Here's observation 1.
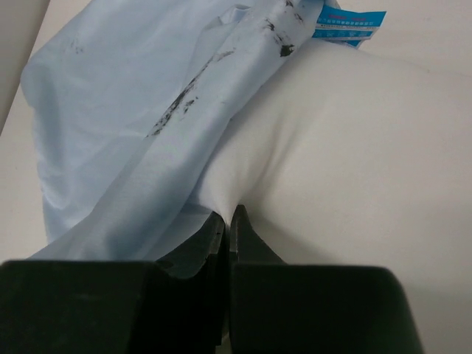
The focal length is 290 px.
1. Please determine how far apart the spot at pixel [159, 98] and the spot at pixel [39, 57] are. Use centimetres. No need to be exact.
~31 cm
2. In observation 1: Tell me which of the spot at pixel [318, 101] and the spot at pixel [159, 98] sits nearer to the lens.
the spot at pixel [318, 101]
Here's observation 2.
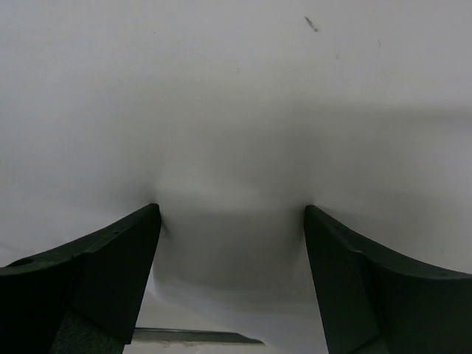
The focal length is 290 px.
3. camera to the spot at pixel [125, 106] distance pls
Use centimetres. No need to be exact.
~12 cm
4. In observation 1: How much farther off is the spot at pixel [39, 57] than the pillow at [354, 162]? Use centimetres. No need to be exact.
~28 cm
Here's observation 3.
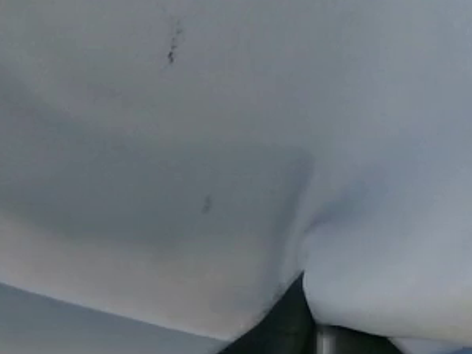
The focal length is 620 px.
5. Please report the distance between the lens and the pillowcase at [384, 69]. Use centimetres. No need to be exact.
~14 cm
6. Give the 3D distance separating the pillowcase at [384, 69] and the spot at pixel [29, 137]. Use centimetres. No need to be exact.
~9 cm
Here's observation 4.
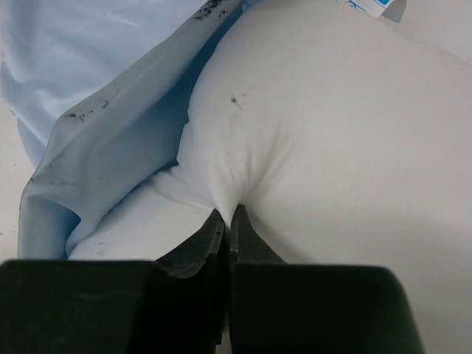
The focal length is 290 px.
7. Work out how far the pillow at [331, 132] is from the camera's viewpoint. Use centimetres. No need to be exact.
~24 cm
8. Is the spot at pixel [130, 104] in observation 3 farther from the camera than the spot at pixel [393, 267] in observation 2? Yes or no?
yes
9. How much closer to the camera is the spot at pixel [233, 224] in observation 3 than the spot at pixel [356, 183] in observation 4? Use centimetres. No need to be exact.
7 cm
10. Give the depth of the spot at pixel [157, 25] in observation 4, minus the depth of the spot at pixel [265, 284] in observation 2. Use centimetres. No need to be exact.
22 cm
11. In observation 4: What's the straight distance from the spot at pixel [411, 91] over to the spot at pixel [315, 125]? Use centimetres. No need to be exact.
~10 cm
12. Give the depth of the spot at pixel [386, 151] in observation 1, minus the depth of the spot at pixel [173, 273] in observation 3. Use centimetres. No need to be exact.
9 cm
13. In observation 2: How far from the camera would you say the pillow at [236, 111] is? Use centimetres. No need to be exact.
~12 cm
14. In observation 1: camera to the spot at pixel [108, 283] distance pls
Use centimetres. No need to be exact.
~3 cm
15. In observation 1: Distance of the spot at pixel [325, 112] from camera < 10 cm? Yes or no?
no
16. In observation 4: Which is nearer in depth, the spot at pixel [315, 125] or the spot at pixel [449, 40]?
the spot at pixel [315, 125]
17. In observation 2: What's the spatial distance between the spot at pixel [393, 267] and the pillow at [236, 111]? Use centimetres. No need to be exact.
~8 cm
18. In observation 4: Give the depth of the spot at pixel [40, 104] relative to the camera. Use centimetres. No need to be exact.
~38 cm
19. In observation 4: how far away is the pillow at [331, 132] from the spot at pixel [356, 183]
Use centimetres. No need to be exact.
~5 cm
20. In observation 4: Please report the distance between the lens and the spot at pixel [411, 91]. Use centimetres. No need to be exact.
~25 cm
